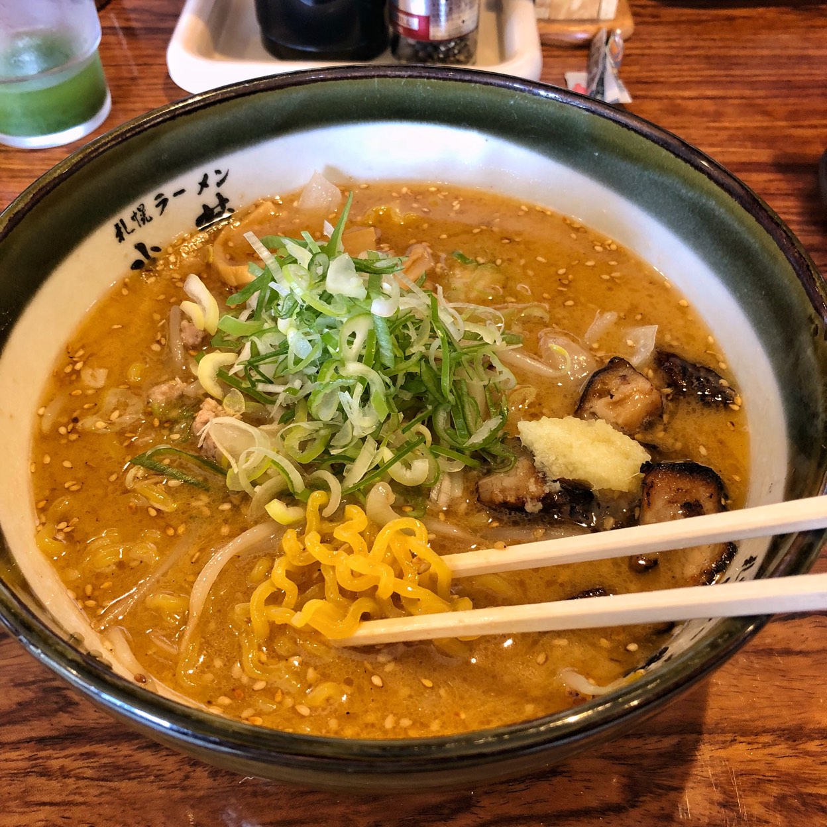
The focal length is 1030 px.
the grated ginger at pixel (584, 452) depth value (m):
0.252
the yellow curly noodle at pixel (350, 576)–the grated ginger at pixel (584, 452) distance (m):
0.065
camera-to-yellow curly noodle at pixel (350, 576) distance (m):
0.237
